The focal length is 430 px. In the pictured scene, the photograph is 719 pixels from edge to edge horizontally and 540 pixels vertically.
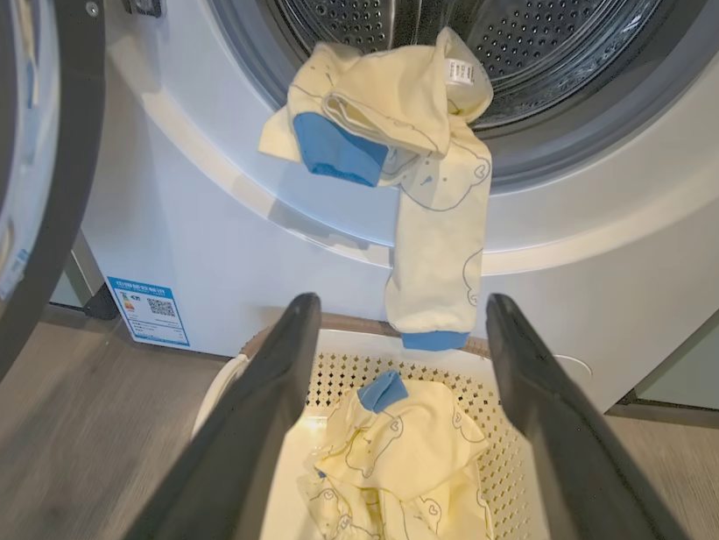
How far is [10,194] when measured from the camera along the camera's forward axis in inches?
6.20

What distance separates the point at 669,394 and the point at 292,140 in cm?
50.4

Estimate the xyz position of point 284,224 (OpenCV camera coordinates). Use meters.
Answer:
(-0.063, -0.039, 0.374)

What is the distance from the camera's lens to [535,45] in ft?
1.694

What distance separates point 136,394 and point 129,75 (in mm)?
390

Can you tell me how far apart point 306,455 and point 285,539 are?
3.21 inches

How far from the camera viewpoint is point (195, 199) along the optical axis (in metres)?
0.366

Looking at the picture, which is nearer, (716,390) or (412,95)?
(412,95)

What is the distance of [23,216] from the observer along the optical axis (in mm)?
159

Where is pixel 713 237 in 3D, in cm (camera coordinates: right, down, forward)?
(28.0, -2.5, 30.3)

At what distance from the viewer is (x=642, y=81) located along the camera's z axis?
0.252m

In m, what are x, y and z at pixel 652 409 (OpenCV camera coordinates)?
(0.400, 0.193, 0.548)

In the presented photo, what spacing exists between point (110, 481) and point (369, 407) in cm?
28.4

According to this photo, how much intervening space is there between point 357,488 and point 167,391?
10.52 inches

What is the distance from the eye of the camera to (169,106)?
1.049 ft

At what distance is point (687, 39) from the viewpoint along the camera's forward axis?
0.743 ft

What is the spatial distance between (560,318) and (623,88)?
0.219 m

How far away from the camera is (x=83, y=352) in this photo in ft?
1.905

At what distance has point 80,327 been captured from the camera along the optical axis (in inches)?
23.64

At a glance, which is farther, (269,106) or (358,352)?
(358,352)

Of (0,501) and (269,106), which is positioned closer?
(269,106)
